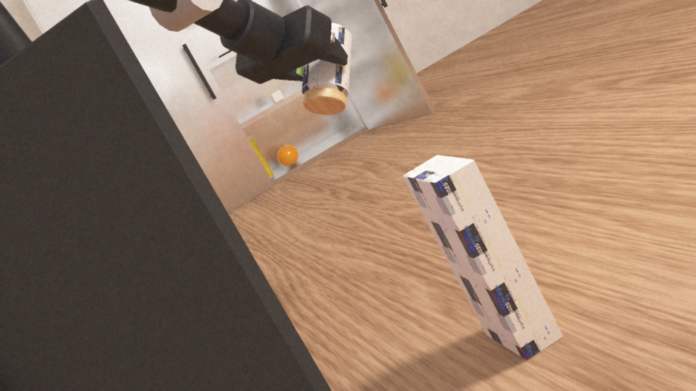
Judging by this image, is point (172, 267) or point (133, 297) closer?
point (172, 267)

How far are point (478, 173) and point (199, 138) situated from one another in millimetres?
1619

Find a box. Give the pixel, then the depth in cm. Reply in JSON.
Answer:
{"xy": [483, 254], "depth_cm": 72.1}

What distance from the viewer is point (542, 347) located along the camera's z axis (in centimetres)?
74.4

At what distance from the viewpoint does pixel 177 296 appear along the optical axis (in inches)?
13.93

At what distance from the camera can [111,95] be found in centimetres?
31.7

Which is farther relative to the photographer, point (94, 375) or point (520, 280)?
point (520, 280)

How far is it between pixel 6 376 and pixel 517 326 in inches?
17.15

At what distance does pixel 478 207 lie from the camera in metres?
0.716

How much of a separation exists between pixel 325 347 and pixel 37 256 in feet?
2.133

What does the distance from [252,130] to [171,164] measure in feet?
7.139

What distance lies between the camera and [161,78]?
2.205m

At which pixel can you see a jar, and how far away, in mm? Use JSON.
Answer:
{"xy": [328, 80], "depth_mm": 1050}

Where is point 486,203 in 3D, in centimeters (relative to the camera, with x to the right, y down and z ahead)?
(11.9, 0.7, 71.8)

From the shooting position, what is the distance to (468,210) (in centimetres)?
71.4

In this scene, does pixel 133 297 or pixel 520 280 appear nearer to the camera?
pixel 133 297

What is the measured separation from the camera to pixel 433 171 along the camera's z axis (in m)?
0.741

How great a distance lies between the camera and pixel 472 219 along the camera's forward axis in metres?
0.716

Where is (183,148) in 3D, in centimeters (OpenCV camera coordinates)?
(-6.3, -1.8, 31.8)
